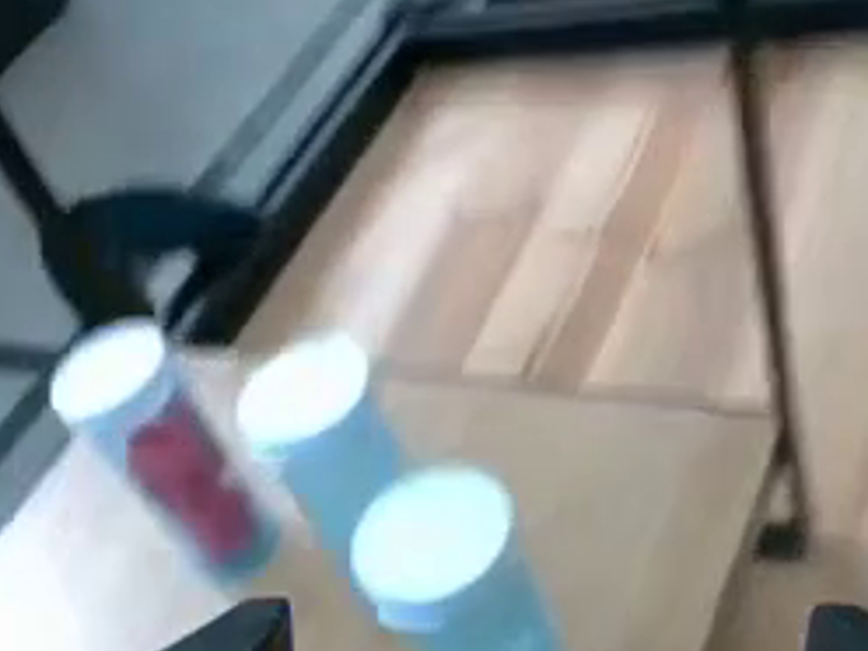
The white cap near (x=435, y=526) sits 16.9 centimeters from the camera.
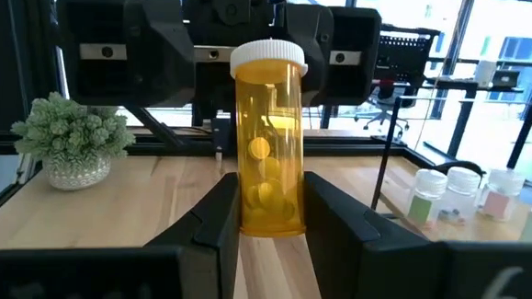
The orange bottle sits 10.1 centimeters from the camera.
